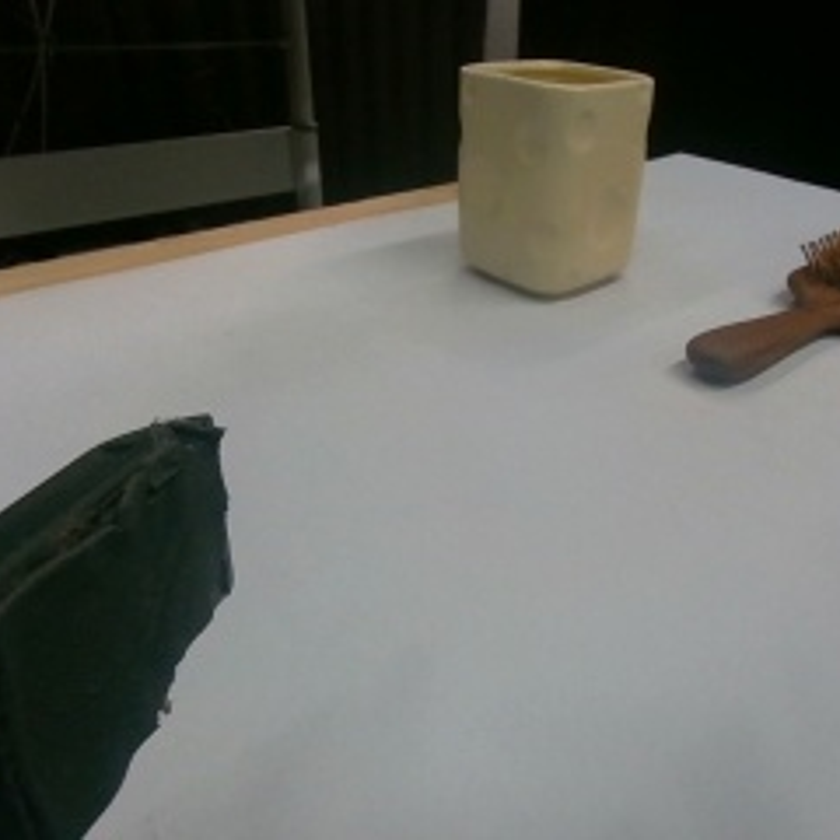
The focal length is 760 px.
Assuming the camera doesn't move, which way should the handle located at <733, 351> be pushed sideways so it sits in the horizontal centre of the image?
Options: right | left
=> left
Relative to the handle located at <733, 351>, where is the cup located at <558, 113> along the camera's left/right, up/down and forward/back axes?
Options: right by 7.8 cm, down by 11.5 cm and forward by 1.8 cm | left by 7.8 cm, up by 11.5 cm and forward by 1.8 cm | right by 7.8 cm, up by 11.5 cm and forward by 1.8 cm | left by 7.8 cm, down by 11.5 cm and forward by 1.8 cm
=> left by 7.8 cm, up by 11.5 cm and forward by 1.8 cm
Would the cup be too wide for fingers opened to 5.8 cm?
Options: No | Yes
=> Yes
